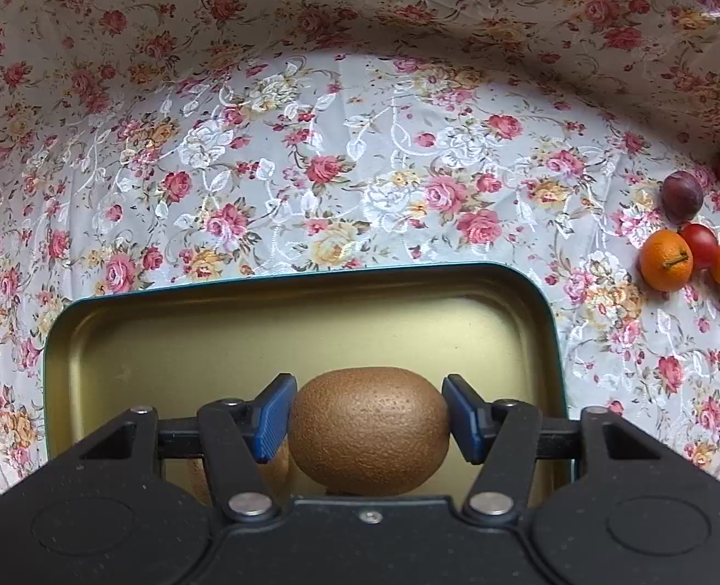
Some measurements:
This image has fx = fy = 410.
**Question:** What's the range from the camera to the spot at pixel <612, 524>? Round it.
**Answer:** Approximately 2 in.

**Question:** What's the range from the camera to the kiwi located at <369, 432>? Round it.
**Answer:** Approximately 5 in.

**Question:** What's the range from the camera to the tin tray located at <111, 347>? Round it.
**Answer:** Approximately 9 in.

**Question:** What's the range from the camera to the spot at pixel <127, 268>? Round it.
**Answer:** Approximately 10 in.

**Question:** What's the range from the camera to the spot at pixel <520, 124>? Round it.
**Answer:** Approximately 11 in.

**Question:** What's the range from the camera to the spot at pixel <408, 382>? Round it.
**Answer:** Approximately 5 in.

